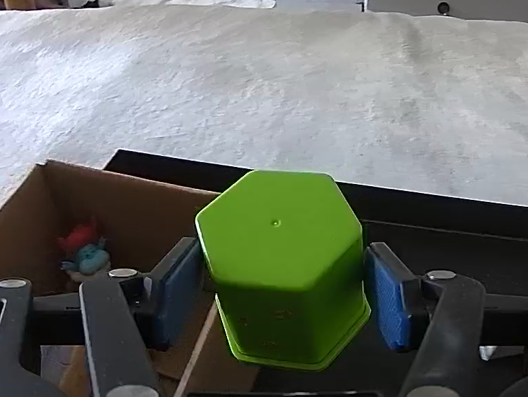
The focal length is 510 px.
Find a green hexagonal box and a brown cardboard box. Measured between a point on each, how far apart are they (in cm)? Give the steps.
Green hexagonal box: at (279, 237), depth ≈ 12.5 cm
Brown cardboard box: at (142, 219), depth ≈ 29.1 cm
Offset across the image ≈ 8.7 cm
Depth offset = 29.1 − 12.5 = 16.6 cm
Distance = √(offset across the image² + depth offset²) = √(8.7² + 16.6²) = 18.7 cm
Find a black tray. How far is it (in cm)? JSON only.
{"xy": [508, 246], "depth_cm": 34.4}
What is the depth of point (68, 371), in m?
0.234
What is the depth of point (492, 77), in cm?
55.4
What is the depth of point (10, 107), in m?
0.545
